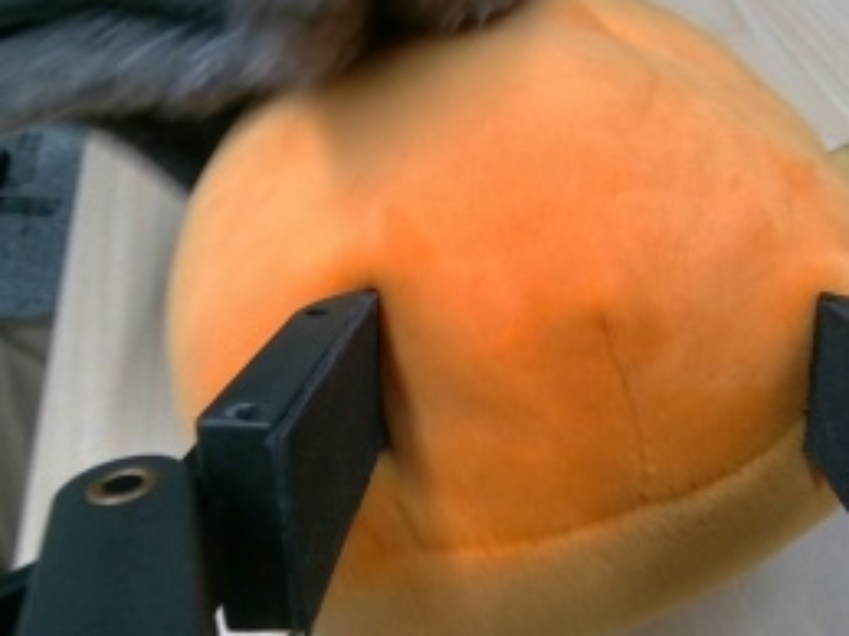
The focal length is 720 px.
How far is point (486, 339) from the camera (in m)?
0.09
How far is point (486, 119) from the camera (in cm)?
10.9
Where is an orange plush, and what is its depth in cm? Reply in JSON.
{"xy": [552, 175], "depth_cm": 9.3}
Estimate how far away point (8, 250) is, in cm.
111.6
